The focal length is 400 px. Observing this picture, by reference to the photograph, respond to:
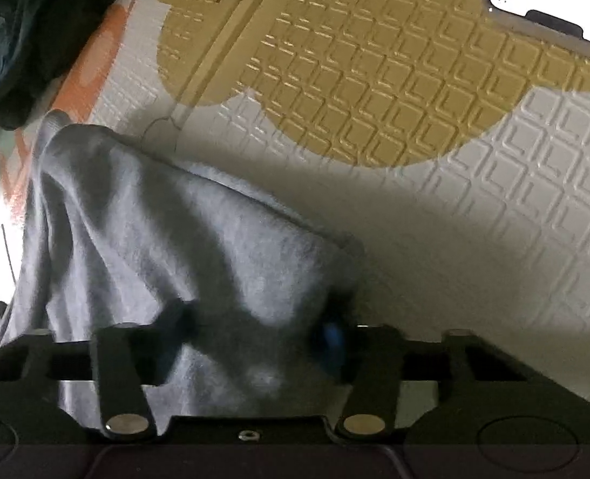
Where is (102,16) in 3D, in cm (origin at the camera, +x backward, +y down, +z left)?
(-40.1, -27.0, 22.7)

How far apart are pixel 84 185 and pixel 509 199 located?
214 millimetres

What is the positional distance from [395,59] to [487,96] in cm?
5.0

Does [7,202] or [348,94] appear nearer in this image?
[348,94]

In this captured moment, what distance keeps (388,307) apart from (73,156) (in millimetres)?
197

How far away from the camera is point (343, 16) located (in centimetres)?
19.9

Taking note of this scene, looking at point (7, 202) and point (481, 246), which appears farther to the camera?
point (7, 202)

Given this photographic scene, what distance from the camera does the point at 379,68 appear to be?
183 millimetres

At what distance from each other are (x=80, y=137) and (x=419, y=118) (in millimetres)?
198

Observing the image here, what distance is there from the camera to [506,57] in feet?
0.484

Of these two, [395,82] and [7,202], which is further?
[7,202]

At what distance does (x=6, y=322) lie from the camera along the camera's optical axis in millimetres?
336

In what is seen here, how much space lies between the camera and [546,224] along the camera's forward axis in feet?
0.437

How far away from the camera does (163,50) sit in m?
0.295

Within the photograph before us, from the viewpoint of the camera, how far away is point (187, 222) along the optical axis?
17.3 centimetres

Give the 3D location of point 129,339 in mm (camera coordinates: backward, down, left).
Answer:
(-87, 24, 37)

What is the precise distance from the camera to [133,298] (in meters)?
0.194
